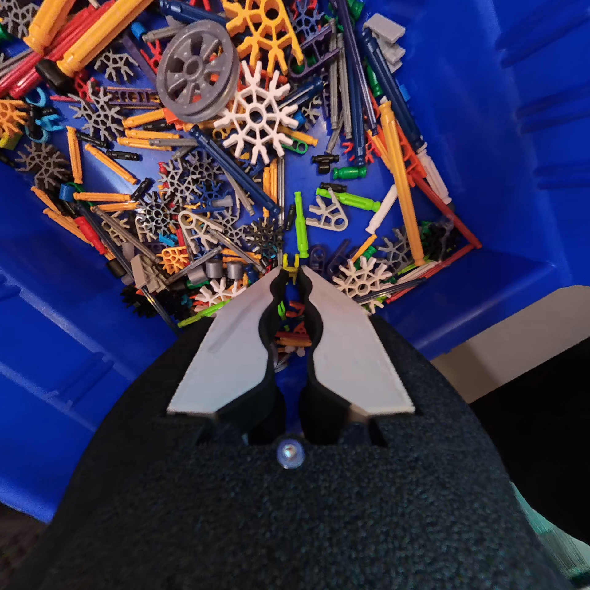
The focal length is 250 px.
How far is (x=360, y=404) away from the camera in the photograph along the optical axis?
0.065m

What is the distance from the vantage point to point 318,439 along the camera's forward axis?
0.127 m

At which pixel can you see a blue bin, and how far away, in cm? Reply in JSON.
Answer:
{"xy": [510, 159], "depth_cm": 10.1}

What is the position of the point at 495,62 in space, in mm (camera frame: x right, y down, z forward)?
(68, -79, 84)

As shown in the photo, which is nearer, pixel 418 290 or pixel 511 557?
pixel 511 557

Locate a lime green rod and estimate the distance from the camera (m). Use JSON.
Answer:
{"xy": [300, 223], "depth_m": 0.140}

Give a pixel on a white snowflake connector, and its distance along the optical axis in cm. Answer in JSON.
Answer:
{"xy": [257, 113], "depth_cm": 11.7}

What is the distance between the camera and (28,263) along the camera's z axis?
4.30 inches

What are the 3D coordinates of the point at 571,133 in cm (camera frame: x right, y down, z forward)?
(8.9, -5.2, 7.9)

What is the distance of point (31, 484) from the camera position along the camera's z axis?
0.078 m

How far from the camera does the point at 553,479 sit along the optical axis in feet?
0.792

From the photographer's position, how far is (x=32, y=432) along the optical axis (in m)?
0.083

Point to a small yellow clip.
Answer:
(290,270)

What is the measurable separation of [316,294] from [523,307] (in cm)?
10.3

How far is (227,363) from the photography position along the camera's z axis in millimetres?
76

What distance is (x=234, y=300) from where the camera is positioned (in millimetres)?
104

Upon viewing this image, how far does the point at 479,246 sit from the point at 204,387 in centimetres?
16.3

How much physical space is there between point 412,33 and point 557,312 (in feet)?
0.675

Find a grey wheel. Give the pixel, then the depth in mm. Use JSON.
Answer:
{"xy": [196, 68], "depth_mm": 108}

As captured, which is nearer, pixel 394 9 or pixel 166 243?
pixel 394 9

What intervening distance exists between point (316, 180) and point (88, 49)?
0.368 feet

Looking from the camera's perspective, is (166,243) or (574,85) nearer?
(574,85)
